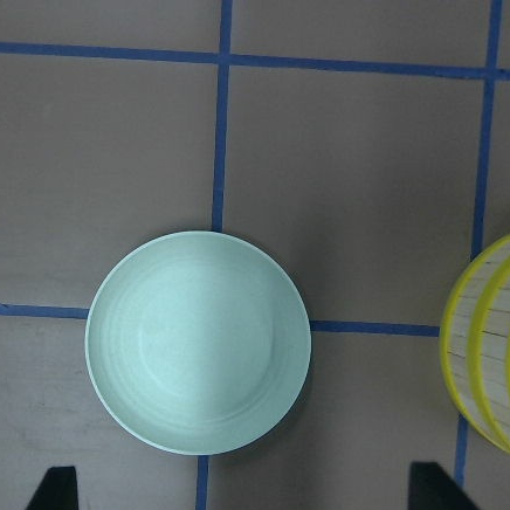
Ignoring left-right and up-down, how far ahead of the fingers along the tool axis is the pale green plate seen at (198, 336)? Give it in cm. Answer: 34.2 cm
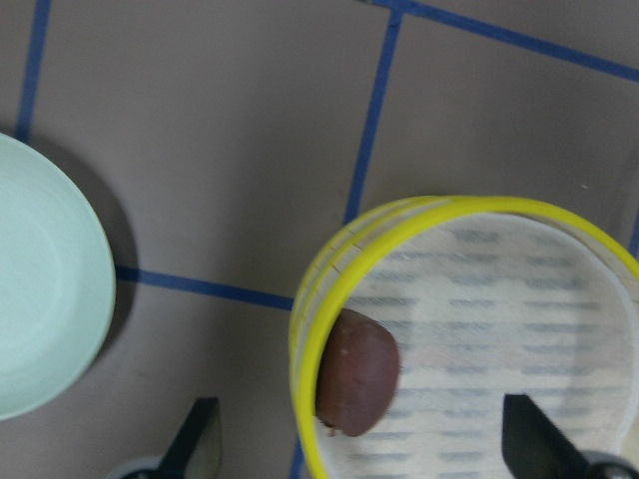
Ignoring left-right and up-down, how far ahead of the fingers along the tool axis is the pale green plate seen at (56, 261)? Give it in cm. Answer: 17.9 cm
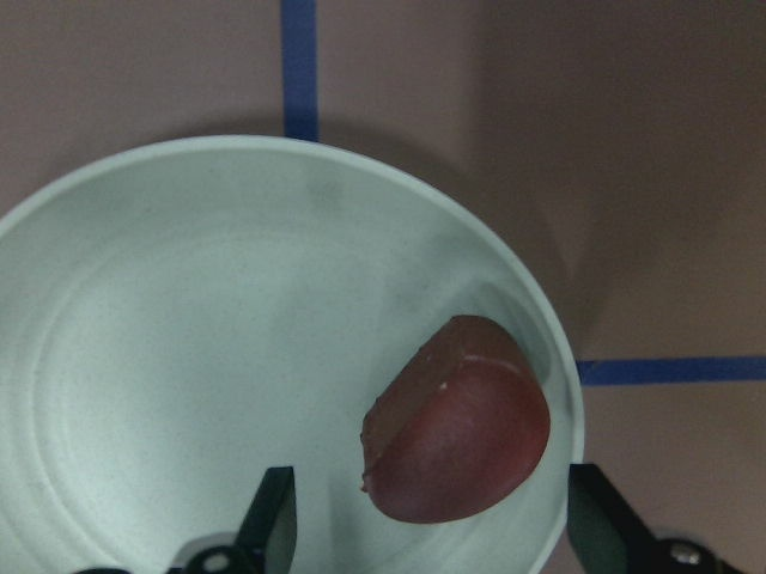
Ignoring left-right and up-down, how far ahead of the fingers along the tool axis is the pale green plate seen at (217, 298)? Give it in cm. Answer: 1.9 cm
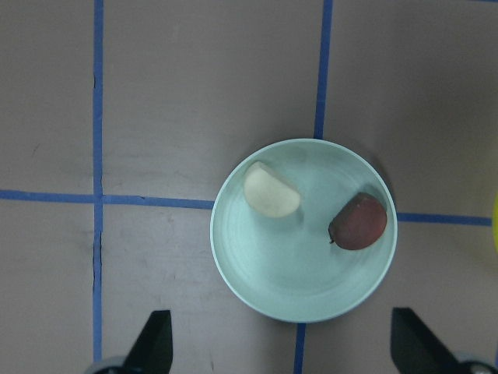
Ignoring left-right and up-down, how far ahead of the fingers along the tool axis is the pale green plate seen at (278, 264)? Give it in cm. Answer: 24.9 cm
